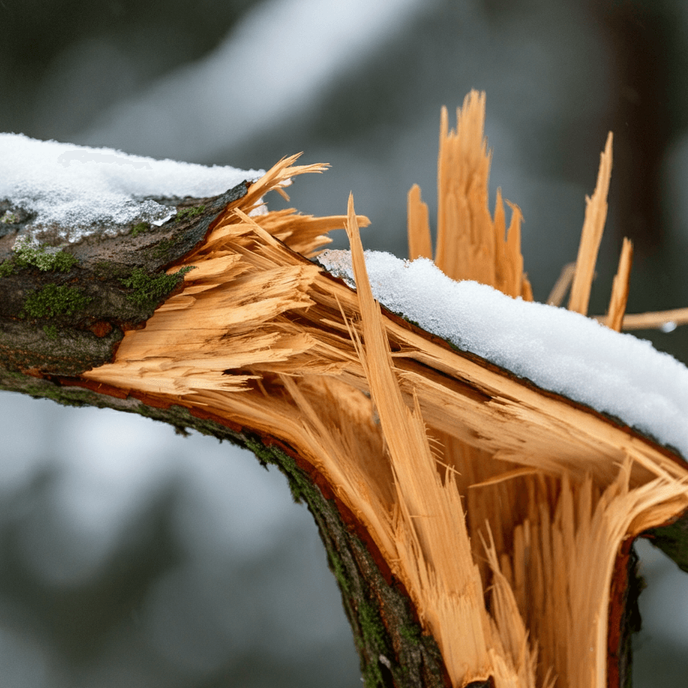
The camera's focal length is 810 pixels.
What depth would a depth sensor at the camera report for the vertical wood shard at (x=591, y=234) (inches)?
14.1 in, roughly.
i need the depth for the spot at (x=110, y=275)
In inches, please.
Somewhere near 10.8 in.
How far is the spot at (x=602, y=438) from where the picture was taken (inches)?
Close to 11.6 in.
Length of the straight line joining the vertical wood shard at (x=591, y=234) and the spot at (x=305, y=337) (inches)?
About 5.9 in.
How far into the scene is the spot at (x=127, y=289), counting from the camera (inches)?
Depth: 10.8 in.
camera to the spot at (x=305, y=337) distance pls
In inches, please.
Maybe 11.0 in.
